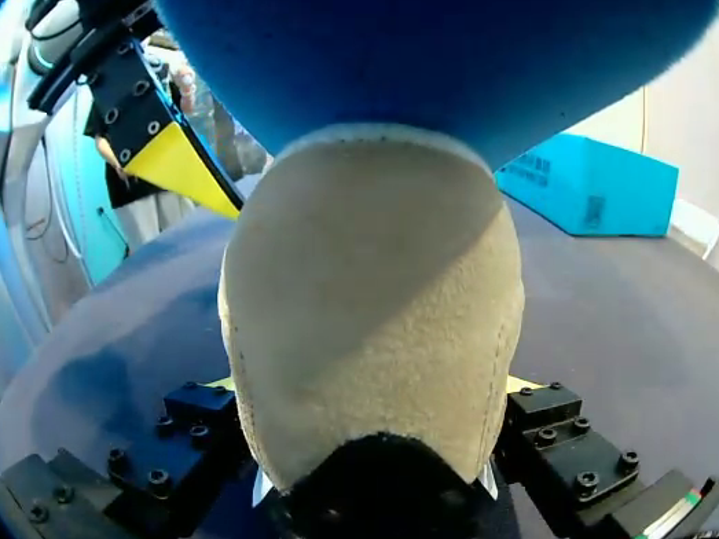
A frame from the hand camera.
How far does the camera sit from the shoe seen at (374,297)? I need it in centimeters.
About 5.4 cm.
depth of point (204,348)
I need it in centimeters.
17.9 cm or so.
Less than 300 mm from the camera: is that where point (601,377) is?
yes
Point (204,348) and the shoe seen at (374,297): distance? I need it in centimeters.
My estimate is 17.7 cm.
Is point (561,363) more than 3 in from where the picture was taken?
yes
